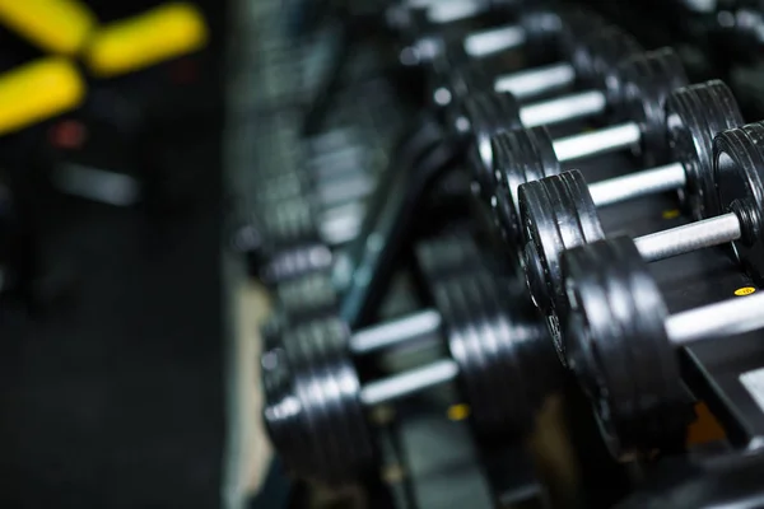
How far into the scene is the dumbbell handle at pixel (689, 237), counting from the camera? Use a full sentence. The depth of the dumbbell handle at pixel (689, 237) is 108.1 centimetres.
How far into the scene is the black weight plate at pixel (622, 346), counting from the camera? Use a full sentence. The depth of the black weight plate at pixel (622, 346) is 97.0 centimetres.
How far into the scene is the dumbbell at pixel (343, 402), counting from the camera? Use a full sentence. The depth of the dumbbell at pixel (343, 402) is 135.9 centimetres.
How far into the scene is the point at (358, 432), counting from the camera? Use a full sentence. The depth of the point at (358, 432) is 137.6 centimetres.
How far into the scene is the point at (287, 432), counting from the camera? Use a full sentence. The depth of the point at (287, 432) is 137.3 centimetres.
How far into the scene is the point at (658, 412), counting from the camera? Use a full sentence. The depth of the point at (658, 412) is 101.1 centimetres.
